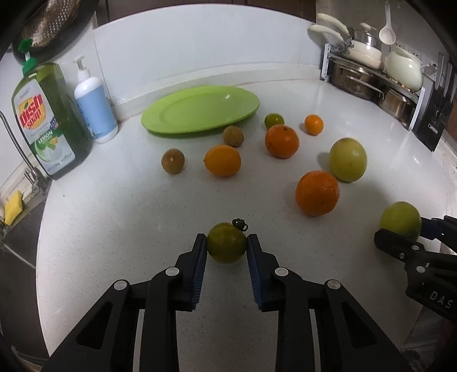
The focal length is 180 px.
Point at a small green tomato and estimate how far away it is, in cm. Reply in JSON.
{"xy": [226, 247], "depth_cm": 10.7}
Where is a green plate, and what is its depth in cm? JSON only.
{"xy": [200, 110], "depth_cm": 29.8}
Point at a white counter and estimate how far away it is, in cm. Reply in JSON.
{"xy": [114, 229], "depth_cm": 15.3}
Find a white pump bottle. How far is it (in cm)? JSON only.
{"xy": [96, 108], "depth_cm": 22.0}
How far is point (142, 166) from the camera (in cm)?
21.3
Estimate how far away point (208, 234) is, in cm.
11.6
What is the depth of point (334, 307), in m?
0.05
